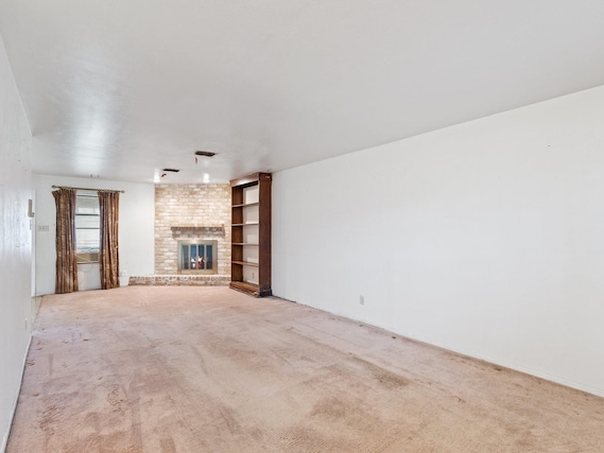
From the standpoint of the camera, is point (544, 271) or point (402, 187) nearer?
point (544, 271)

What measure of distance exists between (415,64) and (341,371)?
260 cm

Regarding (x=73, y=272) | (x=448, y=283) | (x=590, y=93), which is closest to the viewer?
(x=590, y=93)

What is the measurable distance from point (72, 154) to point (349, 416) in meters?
5.11

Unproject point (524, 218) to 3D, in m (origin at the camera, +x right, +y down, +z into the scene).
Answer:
(2.05, -0.08, 3.11)

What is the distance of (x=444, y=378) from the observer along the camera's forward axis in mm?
2974

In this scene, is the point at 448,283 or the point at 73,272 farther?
the point at 73,272

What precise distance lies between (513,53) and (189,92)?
2345mm

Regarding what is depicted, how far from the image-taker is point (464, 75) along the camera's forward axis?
248 centimetres

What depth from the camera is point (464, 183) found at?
3.57m

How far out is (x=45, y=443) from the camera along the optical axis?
6.65 feet

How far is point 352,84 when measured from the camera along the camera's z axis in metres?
2.60

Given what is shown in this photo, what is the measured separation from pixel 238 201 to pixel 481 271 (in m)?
5.36

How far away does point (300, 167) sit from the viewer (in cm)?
594

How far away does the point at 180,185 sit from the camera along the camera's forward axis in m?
8.23

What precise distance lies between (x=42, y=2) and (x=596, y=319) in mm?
4231

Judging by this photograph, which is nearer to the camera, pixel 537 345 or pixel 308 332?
pixel 537 345

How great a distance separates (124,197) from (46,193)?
1.45 m

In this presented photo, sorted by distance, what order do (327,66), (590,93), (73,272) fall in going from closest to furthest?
1. (327,66)
2. (590,93)
3. (73,272)

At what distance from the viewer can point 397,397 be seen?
2628 mm

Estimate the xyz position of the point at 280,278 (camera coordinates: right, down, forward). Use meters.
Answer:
(-0.41, 0.99, 6.44)

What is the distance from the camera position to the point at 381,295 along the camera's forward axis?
14.7 feet

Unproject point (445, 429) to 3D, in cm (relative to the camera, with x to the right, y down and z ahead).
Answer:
(94, 133, 222)
